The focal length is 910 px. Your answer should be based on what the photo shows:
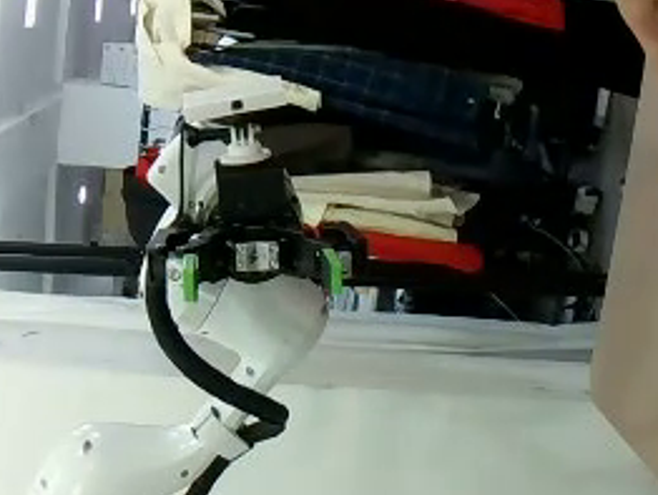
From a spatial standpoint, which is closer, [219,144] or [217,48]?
[219,144]

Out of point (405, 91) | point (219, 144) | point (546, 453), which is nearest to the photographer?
point (219, 144)

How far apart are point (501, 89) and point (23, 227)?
3.92 meters

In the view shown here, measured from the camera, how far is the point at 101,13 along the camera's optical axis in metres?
6.32

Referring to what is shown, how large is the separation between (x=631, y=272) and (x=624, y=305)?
3.9 centimetres

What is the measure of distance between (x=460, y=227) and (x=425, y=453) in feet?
1.81

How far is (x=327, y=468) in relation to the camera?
78.34 inches

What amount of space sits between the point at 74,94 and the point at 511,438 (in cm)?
486.0

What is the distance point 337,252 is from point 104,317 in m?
1.59

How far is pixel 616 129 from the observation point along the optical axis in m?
3.17

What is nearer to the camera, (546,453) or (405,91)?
(405,91)

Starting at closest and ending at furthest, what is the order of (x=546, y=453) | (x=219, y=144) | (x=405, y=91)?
(x=219, y=144) → (x=405, y=91) → (x=546, y=453)

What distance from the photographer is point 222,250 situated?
664 millimetres

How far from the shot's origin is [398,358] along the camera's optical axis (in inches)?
83.92

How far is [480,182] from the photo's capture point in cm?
215.8

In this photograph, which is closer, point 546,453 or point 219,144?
point 219,144

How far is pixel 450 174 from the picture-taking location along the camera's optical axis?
2081 millimetres

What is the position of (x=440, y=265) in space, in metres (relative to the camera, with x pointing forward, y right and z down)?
(2.124, 0.262, 0.041)

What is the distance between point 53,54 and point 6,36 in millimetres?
1079

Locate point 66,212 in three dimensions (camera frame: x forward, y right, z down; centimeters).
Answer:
(622.2, -184.6, -25.4)

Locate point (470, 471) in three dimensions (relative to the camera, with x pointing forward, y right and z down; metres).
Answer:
(2.053, 0.328, 0.519)

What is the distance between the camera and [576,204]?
3.33 m

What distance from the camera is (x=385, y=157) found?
2074 millimetres
